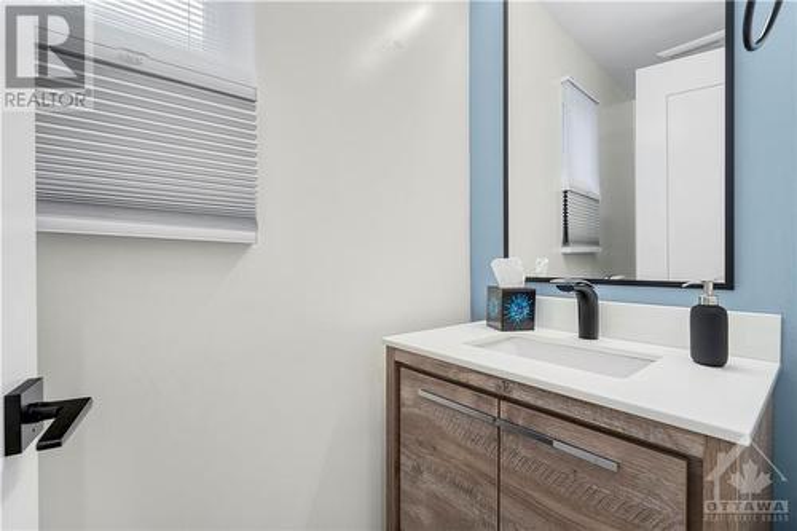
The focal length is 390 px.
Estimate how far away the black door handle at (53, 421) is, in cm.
45.0
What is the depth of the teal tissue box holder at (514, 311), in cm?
127.4
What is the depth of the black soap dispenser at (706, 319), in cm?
86.7
